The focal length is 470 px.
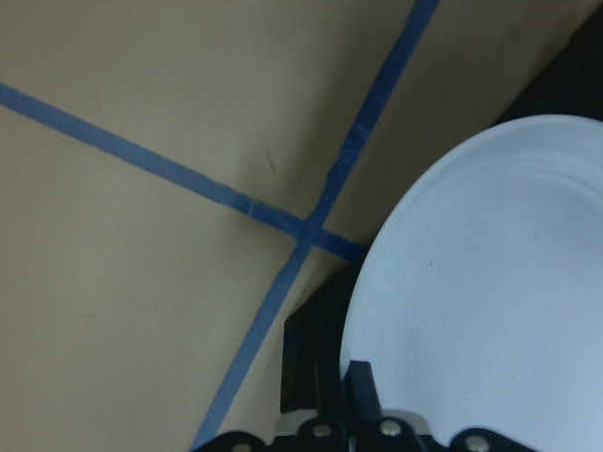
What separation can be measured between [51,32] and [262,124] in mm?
101

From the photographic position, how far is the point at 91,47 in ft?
0.688

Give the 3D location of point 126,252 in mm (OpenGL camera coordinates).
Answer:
(-88, -13, -235)

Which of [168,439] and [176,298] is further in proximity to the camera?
[168,439]

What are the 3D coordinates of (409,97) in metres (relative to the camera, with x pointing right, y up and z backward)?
(0.051, 0.061, -0.219)

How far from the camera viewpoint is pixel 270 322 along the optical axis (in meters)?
0.247

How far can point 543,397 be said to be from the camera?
0.673ft

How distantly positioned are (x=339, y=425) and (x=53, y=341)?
7.49 inches

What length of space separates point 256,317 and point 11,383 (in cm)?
13.6

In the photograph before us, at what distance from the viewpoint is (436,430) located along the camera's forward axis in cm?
19.4

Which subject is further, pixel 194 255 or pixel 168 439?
pixel 168 439

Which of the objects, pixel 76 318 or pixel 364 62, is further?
pixel 76 318

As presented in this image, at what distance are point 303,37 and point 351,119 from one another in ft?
0.140

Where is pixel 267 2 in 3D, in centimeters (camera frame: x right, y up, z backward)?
(-1.5, 10.0, -20.7)

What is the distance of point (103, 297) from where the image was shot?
24.0 cm

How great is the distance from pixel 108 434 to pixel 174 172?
0.153 m

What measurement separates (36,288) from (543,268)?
0.794 ft

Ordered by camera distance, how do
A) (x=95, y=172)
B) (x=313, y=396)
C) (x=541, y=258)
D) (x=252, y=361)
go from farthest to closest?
(x=252, y=361) > (x=95, y=172) > (x=541, y=258) > (x=313, y=396)

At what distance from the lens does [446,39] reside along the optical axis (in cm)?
21.3

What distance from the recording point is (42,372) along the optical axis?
0.819 ft

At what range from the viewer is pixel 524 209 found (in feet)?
0.635

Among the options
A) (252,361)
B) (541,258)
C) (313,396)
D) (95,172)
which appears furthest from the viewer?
(252,361)

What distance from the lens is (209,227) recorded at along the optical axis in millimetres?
232
